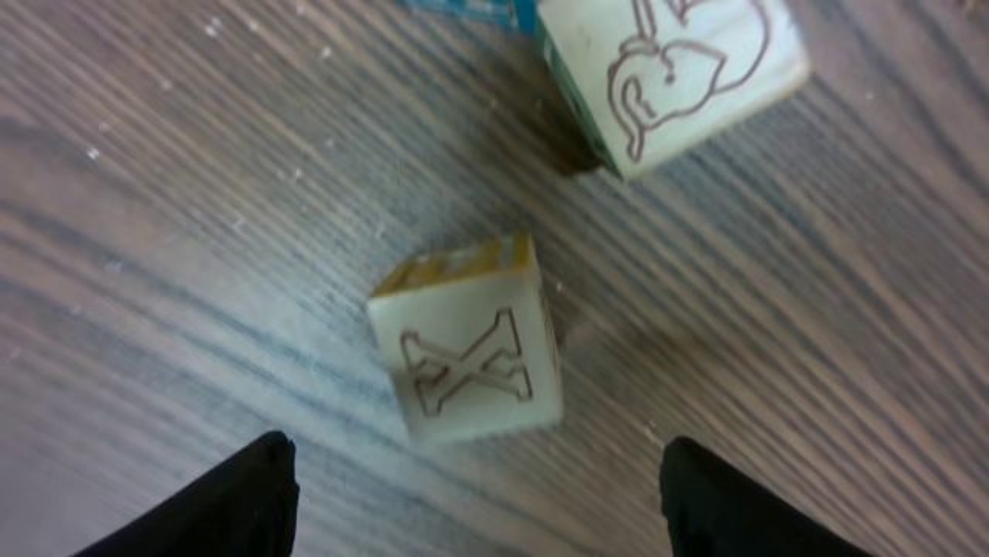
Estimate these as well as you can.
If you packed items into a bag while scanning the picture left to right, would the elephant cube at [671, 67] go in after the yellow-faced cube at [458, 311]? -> yes
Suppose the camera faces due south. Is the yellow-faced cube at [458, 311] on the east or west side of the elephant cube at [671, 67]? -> east
